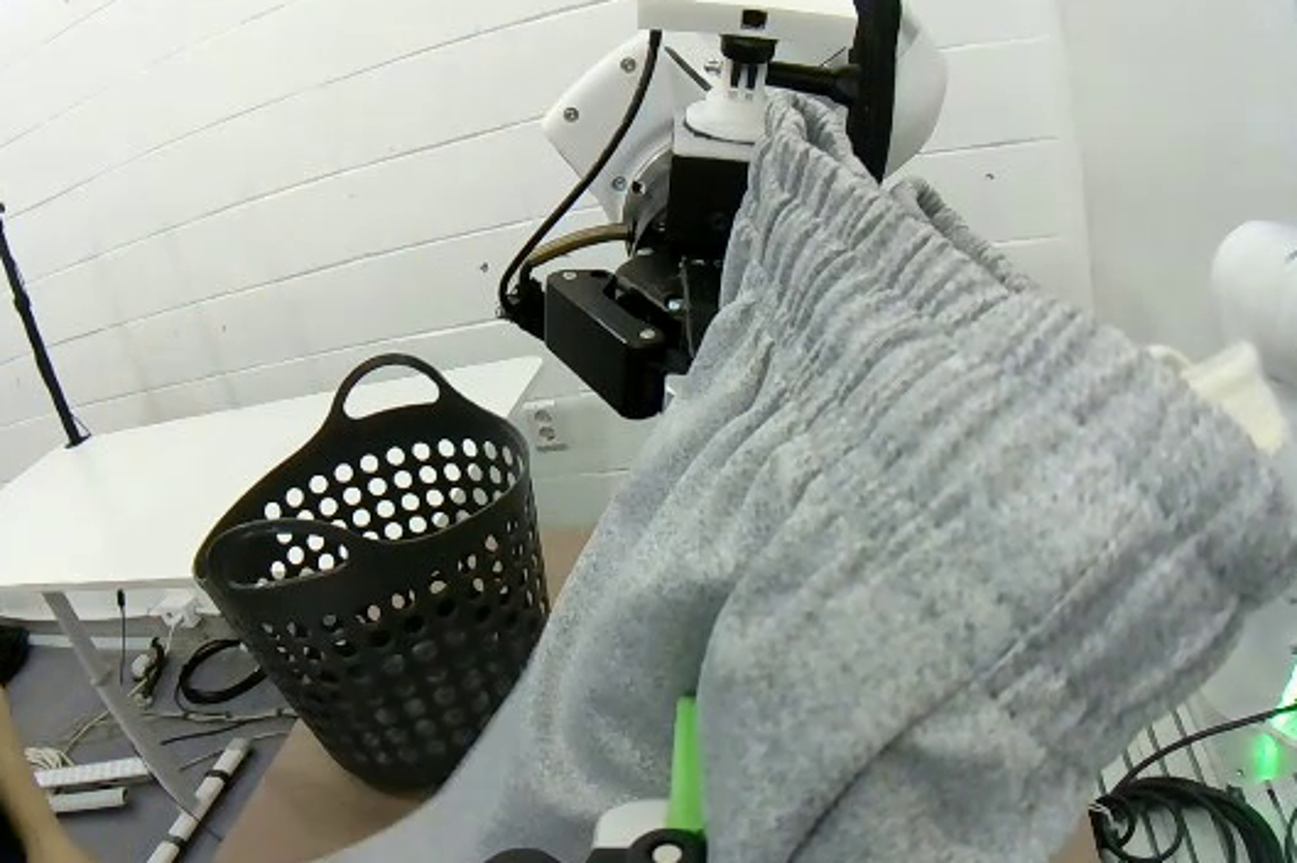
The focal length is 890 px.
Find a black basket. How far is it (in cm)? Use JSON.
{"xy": [373, 567], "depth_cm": 49.7}
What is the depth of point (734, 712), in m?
0.091
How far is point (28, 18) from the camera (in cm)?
163.8
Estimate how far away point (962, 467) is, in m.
0.079
